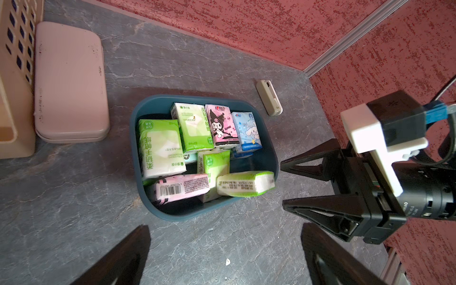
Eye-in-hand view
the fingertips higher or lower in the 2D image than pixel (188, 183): lower
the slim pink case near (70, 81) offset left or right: left by 203 mm
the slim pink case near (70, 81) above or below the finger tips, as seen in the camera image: above
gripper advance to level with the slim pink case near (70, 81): 158 mm
